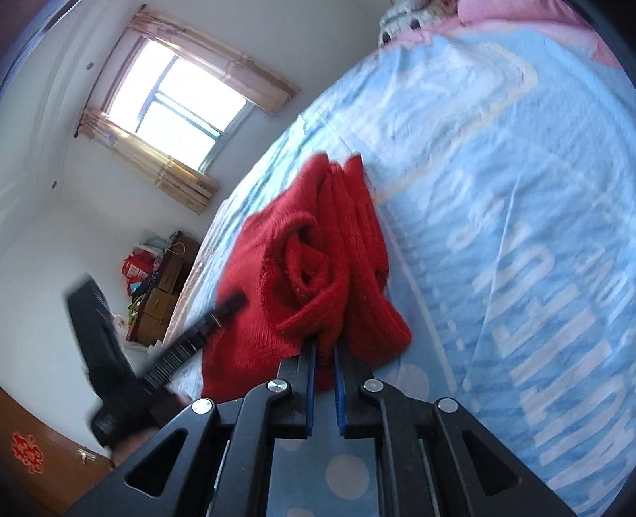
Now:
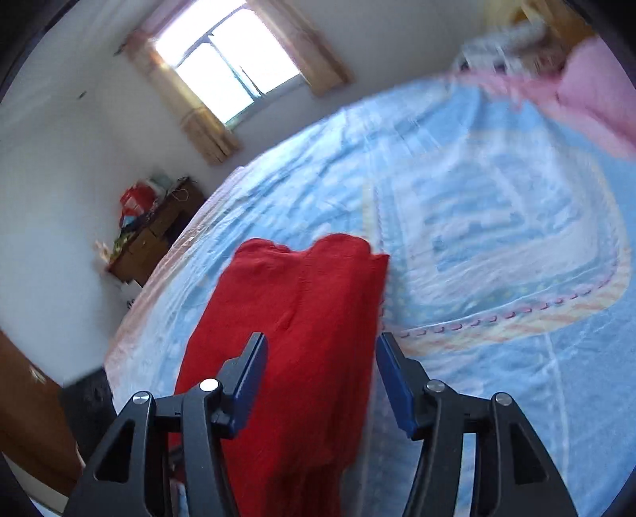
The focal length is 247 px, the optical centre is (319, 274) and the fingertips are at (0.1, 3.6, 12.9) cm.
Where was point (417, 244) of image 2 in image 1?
[379, 143]
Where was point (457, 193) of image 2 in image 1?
[396, 105]
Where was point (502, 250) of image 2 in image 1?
[435, 111]
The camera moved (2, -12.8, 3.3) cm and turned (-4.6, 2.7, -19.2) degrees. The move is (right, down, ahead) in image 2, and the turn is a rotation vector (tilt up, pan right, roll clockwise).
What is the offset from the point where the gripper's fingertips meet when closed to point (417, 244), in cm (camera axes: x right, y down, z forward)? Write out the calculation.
Same point in image 1: (379, 143)
Lens distortion: too large to triangulate
Depth by eye ≈ 23.7 cm
Right of the camera ≈ 10.0 cm
Down from the camera ≈ -3.1 cm
From the fingertips = (right, down, depth) − fingertips = (10.0, -3.1, 23.7) − (0.1, 3.6, 12.9) = (9.9, -6.7, 10.8) cm
Between the fingers? no
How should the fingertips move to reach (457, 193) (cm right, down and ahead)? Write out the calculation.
Same point in image 1: (396, 105)
Lens distortion: too large to triangulate
Depth by eye ≈ 24.7 cm
Right of the camera ≈ 16.4 cm
Down from the camera ≈ -9.6 cm
From the fingertips = (right, down, depth) − fingertips = (16.4, -9.6, 24.7) − (0.1, 3.6, 12.9) = (16.3, -13.2, 11.8) cm
Between the fingers? no
